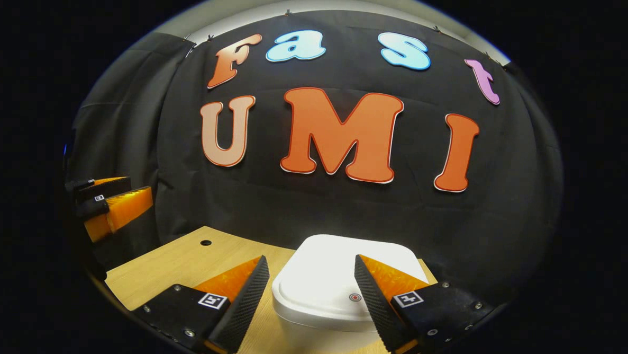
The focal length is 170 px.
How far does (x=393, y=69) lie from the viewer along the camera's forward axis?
368mm

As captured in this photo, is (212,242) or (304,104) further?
(212,242)

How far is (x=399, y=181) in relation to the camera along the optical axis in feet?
1.532

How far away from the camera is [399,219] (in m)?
0.501

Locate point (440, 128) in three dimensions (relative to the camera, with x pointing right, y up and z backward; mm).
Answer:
(389, 176, -394)

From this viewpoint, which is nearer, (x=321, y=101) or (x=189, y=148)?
(x=321, y=101)

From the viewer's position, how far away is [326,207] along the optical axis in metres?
0.528

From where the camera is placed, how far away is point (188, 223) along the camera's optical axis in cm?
61.4

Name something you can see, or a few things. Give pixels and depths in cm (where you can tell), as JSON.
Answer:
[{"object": "desktop", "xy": [180, 261], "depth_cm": 37.9}, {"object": "back wall", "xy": [498, 230]}, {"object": "bin", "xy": [324, 288]}]

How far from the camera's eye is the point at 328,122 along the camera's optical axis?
44.6 cm

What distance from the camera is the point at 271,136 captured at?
0.493 m

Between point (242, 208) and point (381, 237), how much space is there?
533 millimetres

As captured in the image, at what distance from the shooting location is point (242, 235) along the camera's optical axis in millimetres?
651

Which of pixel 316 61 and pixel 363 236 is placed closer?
pixel 316 61

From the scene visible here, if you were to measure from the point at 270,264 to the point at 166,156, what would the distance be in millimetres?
661

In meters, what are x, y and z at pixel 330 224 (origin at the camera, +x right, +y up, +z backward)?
(0.056, -0.178, -0.543)

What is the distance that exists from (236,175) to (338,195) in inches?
14.41

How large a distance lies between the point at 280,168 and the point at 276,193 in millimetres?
98
